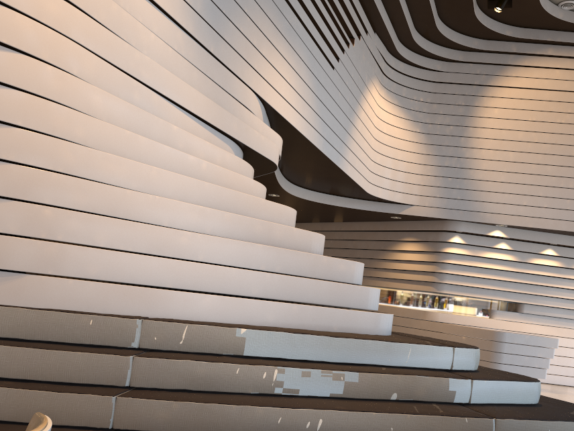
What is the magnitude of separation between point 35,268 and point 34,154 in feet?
1.89

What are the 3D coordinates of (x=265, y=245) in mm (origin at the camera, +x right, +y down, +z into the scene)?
(-140, 199, 3926)

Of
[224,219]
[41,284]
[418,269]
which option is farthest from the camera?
[418,269]

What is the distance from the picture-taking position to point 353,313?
410 centimetres

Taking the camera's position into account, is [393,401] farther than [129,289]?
Yes

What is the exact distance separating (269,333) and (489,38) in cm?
861

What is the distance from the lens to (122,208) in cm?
335

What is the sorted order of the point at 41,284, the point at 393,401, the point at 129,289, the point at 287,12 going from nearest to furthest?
the point at 41,284
the point at 129,289
the point at 393,401
the point at 287,12

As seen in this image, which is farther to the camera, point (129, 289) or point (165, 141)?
point (165, 141)

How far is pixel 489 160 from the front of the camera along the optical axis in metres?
10.3

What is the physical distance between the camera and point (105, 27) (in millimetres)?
3522

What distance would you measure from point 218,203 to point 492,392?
2.24 meters

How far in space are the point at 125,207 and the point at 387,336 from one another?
2.10 metres

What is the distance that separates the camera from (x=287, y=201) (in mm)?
10489

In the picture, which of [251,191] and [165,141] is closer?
[165,141]

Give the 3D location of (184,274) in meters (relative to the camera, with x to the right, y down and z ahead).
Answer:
(-0.61, 0.35, 3.49)

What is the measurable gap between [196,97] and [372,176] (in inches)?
230

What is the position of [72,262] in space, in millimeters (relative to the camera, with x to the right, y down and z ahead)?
(-1139, 249, 3102)

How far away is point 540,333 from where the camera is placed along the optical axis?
1107 cm

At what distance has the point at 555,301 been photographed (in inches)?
432

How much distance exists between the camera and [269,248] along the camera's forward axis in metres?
3.94

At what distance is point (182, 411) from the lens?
9.31 ft

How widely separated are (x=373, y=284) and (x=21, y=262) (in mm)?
9526
